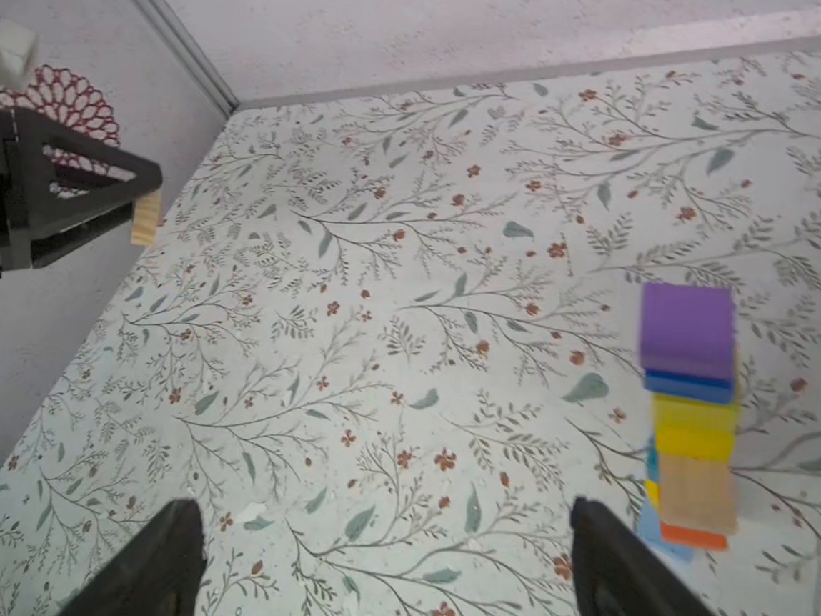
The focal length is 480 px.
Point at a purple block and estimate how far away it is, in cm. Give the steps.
Pixel: (689, 316)
Endpoints: (685, 376), (691, 286)
Apparent size = √((691 − 685)² + (376 − 286)²) = 90 px
Actual size ≈ 3.2 cm
Depth = focal length × actual size ÷ apparent size = 480 × 3.2 ÷ 90 = 17.1 cm
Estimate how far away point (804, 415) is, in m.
0.305
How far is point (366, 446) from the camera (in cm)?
41.7
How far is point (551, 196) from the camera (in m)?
0.479
